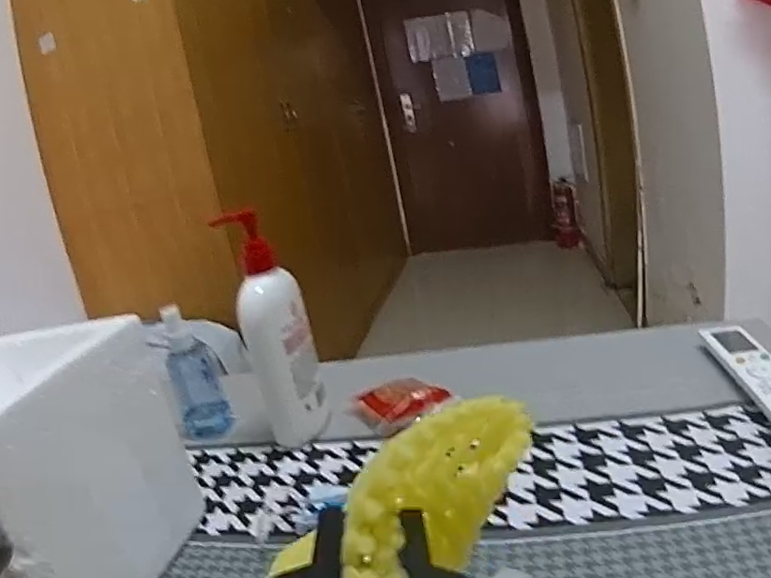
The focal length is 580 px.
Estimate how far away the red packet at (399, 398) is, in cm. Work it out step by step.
Actual size ≈ 6.2 cm
Edges: (364, 421), (426, 382)
Size in pixels = √((426 − 364)² + (421 − 382)²) = 73 px
Distance from the camera = focal length × actual size ÷ size in pixels = 580 × 6.2 ÷ 73 = 49.3 cm
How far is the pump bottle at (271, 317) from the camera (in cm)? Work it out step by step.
Actual size ≈ 19.9 cm
Edges: (243, 209), (305, 442)
Size in pixels = √((305 − 243)² + (442 − 209)²) = 241 px
Distance from the camera = focal length × actual size ÷ size in pixels = 580 × 19.9 ÷ 241 = 47.9 cm
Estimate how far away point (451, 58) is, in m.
3.367
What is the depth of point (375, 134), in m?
3.461
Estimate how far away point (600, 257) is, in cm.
289.0
